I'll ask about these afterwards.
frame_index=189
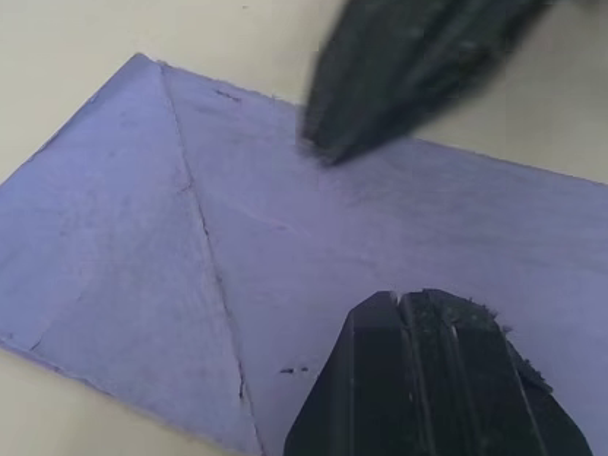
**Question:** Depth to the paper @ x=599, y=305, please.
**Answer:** Around 3.6 inches.

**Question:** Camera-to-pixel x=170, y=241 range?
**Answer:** Roughly 4.1 inches from the viewpoint.

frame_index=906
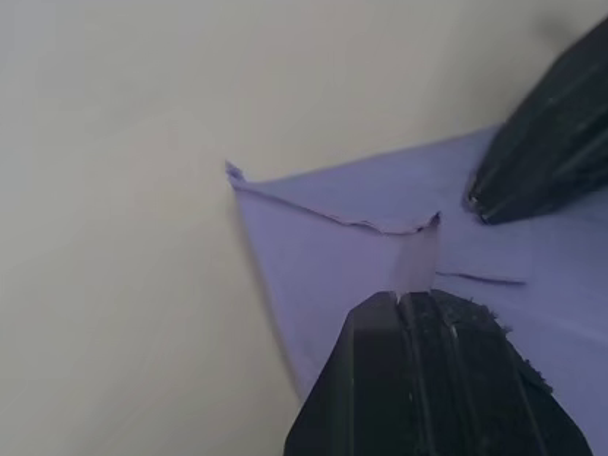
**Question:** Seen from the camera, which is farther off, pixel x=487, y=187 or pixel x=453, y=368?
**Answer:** The farther one is pixel x=487, y=187.

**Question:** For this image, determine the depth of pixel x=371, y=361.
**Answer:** 2.5 inches, roughly.

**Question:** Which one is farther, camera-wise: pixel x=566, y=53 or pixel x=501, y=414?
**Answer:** Pixel x=566, y=53 is the farther one.

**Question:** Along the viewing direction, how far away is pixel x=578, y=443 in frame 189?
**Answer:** 2.3 inches or so.

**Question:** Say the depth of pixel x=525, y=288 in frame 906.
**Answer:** About 4.4 inches.

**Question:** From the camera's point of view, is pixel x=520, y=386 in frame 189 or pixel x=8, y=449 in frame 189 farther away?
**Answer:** I think pixel x=8, y=449 in frame 189.

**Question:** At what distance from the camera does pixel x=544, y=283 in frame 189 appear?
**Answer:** I'd estimate 3.8 inches.

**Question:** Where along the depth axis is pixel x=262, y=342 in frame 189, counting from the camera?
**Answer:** Approximately 3.7 inches.

